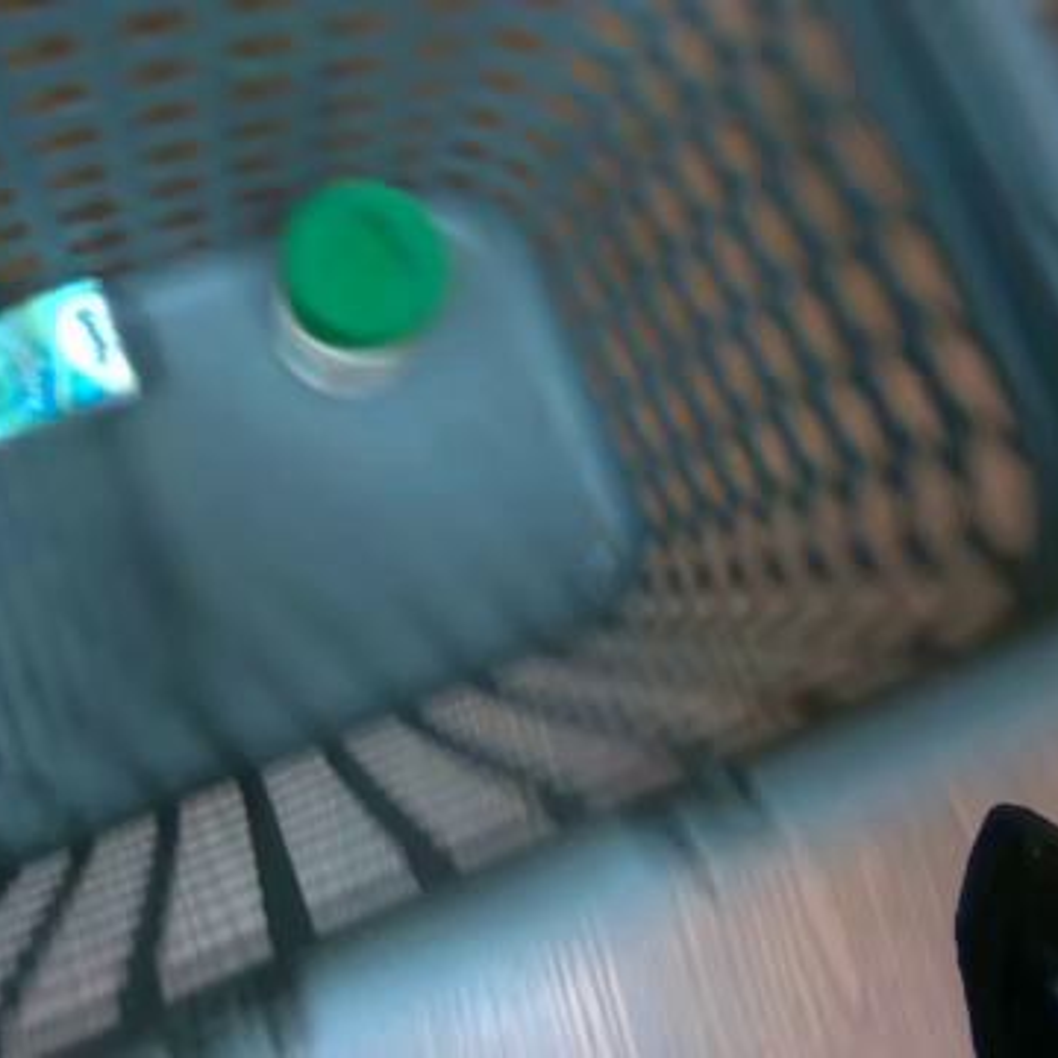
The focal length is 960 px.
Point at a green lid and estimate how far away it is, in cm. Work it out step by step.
Location: (362, 245)
Endpoints: (283, 264), (448, 264)
Span in pixels = 448 - 283 = 165 px
Actual span ~ 6.6 cm
Depth = focal length * actual span / span in pixels = 960 * 6.6 / 165 = 38.4 cm
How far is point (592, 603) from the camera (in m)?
0.455
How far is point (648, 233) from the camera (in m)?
0.383
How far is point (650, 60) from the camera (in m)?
0.338
